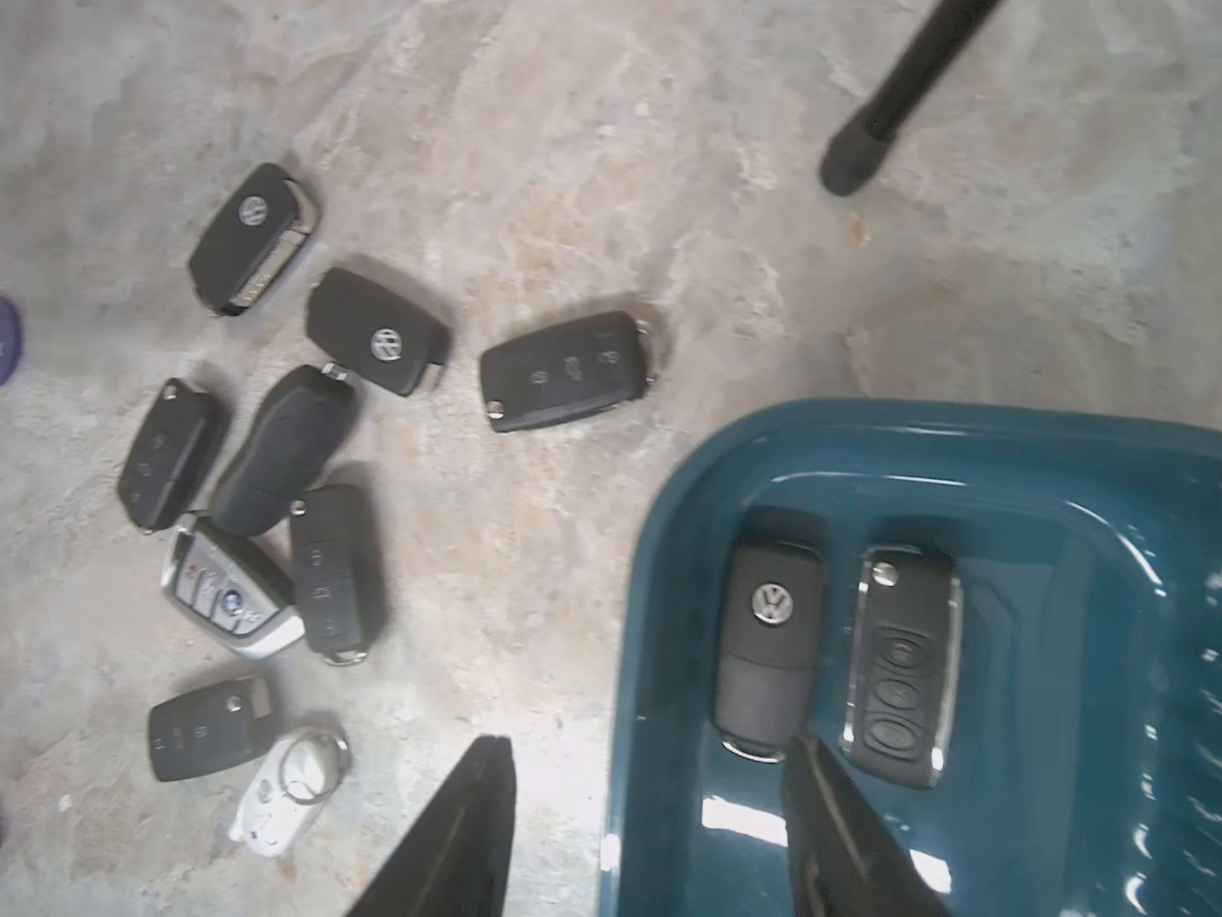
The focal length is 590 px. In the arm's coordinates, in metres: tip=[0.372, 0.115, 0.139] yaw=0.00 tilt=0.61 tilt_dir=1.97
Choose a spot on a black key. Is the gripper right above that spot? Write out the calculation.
Black key: at (380, 337)
Spot straight below the gripper: (728, 616)
Gap right in the image ≈ -0.142 m
Gap up in the image ≈ 0.096 m
Image right, in the arm's axes = (cos(yaw), sin(yaw)) = (cos(0.00), sin(0.00)) = (1.000, 0.000)
Image up, in the arm's axes = (-sin(yaw), cos(yaw)) = (0.000, 1.000)
Move = gap right × image right + gap up × image up = -0.142 × (1.000, 0.000) + 0.096 × (0.000, 1.000) = (-0.142, 0.096) m
Goal = tip + move = (0.372, 0.115) + (-0.142, 0.096) = (0.230, 0.211) m
Length of the move = √((-0.142)² + 0.096²) = 0.171 m
Lined up (within 0.02 m)? 0.171 ≥ 0.02, so no
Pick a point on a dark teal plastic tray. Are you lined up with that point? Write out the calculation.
Dark teal plastic tray: at (1200, 744)
Spot straight below the gripper: (728, 616)
Gap right in the image ≈ 0.135 m
Gap up in the image ≈ -0.027 m
Image right, in the arm's axes = (cos(yaw), sin(yaw)) = (cos(0.00), sin(0.00)) = (1.000, 0.000)
Image up, in the arm's axes = (-sin(yaw), cos(yaw)) = (0.000, 1.000)
Move = gap right × image right + gap up × image up = 0.135 × (1.000, 0.000) + (-0.027) × (0.000, 1.000) = (0.135, -0.027) m
Goal = tip + move = (0.372, 0.115) + (0.135, -0.027) = (0.507, 0.088) m
Length of the move = √(0.135² + (-0.027)²) = 0.138 m
Lined up (within 0.02 m)? 0.138 ≥ 0.02, so no
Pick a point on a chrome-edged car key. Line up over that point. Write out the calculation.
Chrome-edged car key: at (228, 591)
Spot straight below the gripper: (728, 616)
Gap right in the image ≈ -0.224 m
Gap up in the image ≈ -0.006 m, after correcting for the viewing angle (in raw pixels, the point is above the landing spot)
Image right, in the arm's axes = (cos(yaw), sin(yaw)) = (cos(0.00), sin(0.00)) = (1.000, 0.000)
Image up, in the arm's axes = (-sin(yaw), cos(yaw)) = (0.000, 1.000)
Move = gap right × image right + gap up × image up = -0.224 × (1.000, 0.000) + (-0.006) × (0.000, 1.000) = (-0.224, -0.006) m
Goal = tip + move = (0.372, 0.115) + (-0.224, -0.006) = (0.148, 0.109) m
Length of the move = √((-0.224)² + (-0.006)²) = 0.224 m
Lined up before moving (within 0.02 m)? 0.224 ≥ 0.02, so no
